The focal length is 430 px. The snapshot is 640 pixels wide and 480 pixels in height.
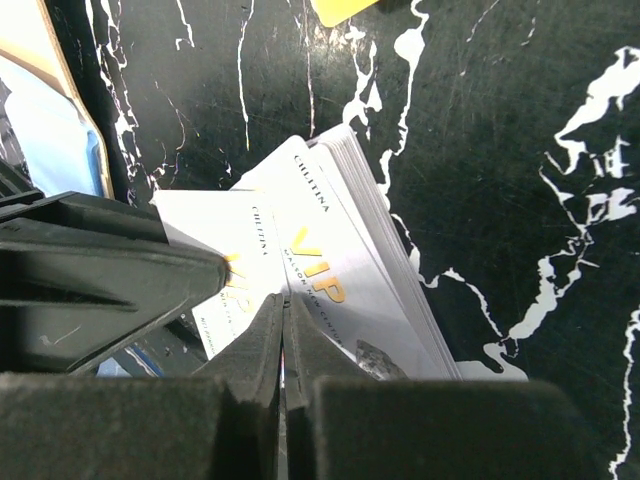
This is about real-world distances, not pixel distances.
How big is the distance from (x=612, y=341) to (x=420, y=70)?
2.94 inches

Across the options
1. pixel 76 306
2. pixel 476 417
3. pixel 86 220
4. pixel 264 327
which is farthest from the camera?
pixel 86 220

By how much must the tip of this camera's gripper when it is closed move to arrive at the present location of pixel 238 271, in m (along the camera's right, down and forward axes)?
(-0.017, -0.009, 0.010)

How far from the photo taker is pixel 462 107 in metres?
0.099

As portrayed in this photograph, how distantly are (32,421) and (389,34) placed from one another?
101 mm

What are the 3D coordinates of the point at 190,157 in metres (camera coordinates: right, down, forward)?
(-0.053, -0.034, 0.173)

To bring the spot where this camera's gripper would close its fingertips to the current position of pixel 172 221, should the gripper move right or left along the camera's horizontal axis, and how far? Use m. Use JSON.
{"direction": "left", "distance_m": 0.044}

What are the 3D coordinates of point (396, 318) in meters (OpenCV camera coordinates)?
(0.022, 0.023, 0.126)

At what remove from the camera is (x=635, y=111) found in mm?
81

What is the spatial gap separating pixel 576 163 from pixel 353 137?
2.10 inches

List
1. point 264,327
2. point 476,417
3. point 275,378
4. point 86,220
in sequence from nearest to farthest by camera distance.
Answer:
point 476,417 → point 275,378 → point 264,327 → point 86,220

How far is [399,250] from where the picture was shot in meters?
0.125

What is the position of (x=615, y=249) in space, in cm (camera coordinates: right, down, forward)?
(6.0, 0.2, 9.2)

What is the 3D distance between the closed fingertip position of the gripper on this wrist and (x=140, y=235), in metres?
0.072

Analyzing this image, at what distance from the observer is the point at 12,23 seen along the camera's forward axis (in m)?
0.192

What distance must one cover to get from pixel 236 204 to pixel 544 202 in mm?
91

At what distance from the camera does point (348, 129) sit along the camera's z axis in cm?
12.0

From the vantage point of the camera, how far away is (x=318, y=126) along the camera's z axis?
0.126 m

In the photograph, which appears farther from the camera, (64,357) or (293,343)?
(64,357)

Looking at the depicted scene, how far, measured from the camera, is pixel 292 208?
5.15 inches

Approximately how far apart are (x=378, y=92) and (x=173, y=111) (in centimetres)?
9.3

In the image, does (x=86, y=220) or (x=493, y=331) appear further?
(x=86, y=220)

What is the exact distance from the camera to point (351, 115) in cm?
11.8

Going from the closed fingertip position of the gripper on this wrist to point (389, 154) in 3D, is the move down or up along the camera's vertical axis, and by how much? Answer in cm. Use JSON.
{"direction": "up", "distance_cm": 4.3}

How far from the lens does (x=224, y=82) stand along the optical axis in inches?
5.62

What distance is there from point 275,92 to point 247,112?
1.5 cm

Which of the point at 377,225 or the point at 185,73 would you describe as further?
the point at 185,73
